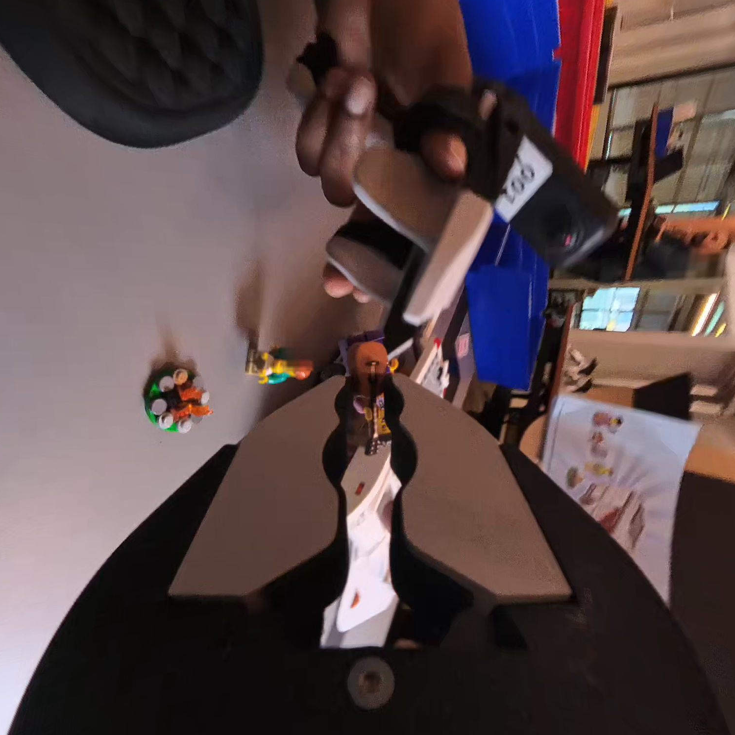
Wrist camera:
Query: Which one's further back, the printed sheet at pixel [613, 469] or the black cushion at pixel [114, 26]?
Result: The printed sheet.
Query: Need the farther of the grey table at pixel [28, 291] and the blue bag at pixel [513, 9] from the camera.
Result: The blue bag.
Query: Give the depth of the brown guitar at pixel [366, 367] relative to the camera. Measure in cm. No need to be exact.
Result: About 14 cm.
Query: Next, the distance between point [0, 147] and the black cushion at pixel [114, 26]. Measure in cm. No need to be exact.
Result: About 6 cm.
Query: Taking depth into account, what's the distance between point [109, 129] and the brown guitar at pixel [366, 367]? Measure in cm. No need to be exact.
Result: About 14 cm.
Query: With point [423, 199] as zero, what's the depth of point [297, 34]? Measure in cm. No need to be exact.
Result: About 10 cm.
